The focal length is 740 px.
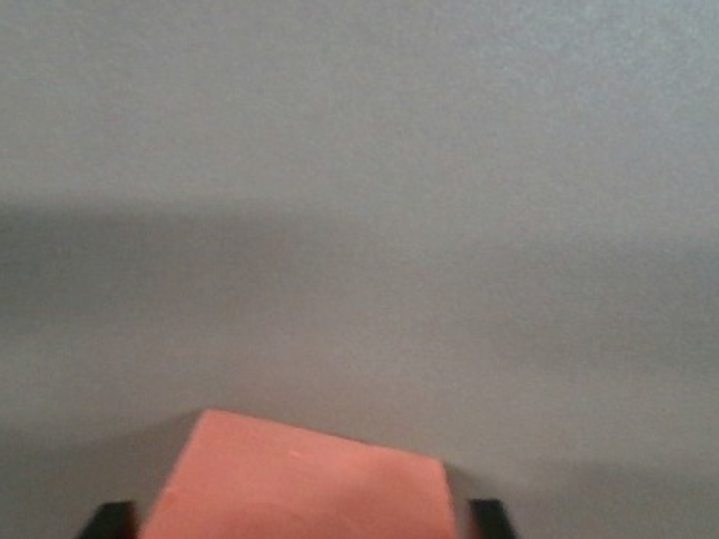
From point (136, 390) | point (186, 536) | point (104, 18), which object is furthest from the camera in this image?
point (136, 390)

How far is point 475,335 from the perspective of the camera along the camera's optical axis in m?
0.18

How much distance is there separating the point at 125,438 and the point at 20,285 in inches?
1.81

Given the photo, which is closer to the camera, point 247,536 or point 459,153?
point 247,536

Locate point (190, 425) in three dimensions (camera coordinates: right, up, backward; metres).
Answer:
(-0.043, -0.039, -0.186)

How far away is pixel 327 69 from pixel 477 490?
4.34 inches

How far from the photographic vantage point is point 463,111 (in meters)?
0.17

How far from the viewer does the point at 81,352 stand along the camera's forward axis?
0.18 meters

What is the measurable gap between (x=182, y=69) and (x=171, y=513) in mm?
96

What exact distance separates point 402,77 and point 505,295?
57 mm

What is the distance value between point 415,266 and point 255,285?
0.127ft

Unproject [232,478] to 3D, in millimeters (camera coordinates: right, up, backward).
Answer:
(-27, -45, -159)

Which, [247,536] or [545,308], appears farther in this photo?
[545,308]

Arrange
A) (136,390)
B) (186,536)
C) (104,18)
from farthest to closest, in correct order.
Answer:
1. (136,390)
2. (104,18)
3. (186,536)

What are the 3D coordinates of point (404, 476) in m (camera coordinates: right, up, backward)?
(0.011, -0.049, -0.176)

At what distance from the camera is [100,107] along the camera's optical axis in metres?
0.17

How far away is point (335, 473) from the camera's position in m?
0.17

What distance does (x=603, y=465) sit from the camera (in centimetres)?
18.8

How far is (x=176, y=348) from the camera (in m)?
0.18

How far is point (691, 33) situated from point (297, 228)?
0.326 ft

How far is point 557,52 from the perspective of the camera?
16.6 cm

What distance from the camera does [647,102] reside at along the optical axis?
0.550 feet

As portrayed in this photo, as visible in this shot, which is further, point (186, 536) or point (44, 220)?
point (44, 220)
